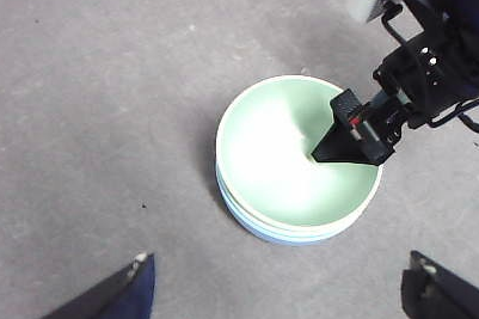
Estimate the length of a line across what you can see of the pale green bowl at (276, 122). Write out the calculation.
True size ≈ 14.6 cm
Opposite edges: (255, 85), (331, 233)
Apparent size = √((331 − 255)² + (233 − 85)²) = 166 px
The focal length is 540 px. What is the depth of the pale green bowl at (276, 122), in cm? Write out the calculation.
Depth = focal length × true size ÷ apparent size = 540 × 14.6 ÷ 166 = 47.5 cm
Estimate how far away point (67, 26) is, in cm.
57.1
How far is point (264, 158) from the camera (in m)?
0.504
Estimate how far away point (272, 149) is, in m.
0.509
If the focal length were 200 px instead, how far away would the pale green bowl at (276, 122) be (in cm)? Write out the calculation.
Depth = focal length × true size ÷ apparent size = 200 × 14.6 ÷ 166 = 17.6 cm
